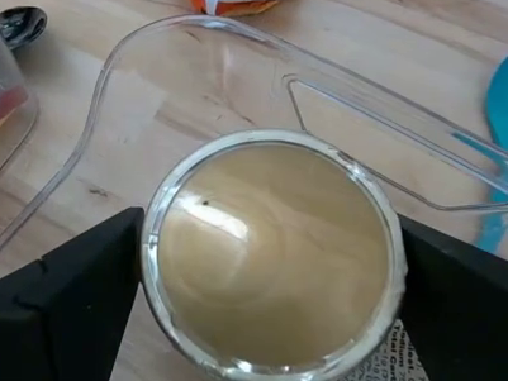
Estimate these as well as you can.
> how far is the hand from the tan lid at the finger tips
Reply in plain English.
The distance separating the tan lid from the fingertips is 26 mm.
